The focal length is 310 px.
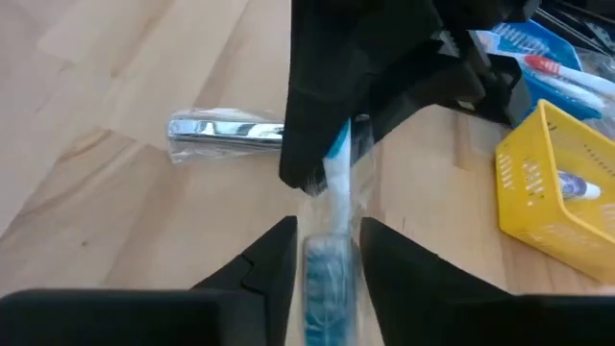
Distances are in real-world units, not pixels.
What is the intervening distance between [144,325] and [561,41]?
44.2 centimetres

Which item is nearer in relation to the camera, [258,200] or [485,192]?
[258,200]

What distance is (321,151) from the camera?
111mm

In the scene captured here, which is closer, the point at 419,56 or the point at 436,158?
the point at 419,56

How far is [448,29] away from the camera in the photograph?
125 millimetres

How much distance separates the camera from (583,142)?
27.0 cm

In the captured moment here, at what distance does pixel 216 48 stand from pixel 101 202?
0.132 metres

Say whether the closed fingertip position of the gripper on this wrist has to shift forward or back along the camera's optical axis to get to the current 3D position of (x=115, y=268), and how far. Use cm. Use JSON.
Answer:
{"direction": "forward", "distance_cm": 3.4}

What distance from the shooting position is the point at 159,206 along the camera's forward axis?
16.3 centimetres

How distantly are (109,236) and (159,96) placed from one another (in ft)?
0.292

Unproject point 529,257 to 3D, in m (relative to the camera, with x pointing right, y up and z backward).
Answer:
(0.183, -0.066, -0.250)

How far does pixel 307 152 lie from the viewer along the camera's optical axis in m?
0.115

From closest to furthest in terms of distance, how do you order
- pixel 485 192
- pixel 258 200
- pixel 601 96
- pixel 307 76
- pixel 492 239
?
pixel 307 76 → pixel 258 200 → pixel 492 239 → pixel 485 192 → pixel 601 96

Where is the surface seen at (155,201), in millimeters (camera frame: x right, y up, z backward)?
(-78, -13, -163)

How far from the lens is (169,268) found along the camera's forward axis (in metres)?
0.152

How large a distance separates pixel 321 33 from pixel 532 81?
10.21 inches

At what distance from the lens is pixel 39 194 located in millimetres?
145

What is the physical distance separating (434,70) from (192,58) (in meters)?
0.163

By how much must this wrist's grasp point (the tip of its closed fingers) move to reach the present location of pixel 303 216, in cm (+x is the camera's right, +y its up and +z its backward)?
(-1.1, -0.7, -8.2)

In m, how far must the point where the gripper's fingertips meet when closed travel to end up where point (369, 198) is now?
0.112

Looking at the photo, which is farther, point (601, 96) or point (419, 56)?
point (601, 96)

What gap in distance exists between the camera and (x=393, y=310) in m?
0.076

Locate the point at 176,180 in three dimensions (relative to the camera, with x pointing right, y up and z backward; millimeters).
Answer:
(-71, -3, -172)

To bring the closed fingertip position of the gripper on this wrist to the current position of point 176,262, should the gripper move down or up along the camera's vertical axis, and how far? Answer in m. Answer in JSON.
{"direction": "down", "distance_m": 0.025}

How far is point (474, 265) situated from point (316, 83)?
195mm

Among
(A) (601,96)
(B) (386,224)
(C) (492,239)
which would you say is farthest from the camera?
(A) (601,96)

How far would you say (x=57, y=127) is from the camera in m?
0.161
